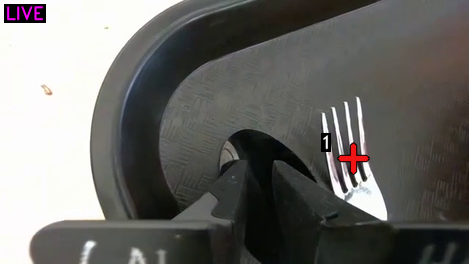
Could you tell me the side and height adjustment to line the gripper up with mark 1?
5.1 cm to the right and 0.1 cm up
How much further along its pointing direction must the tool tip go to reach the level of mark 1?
1.5 cm
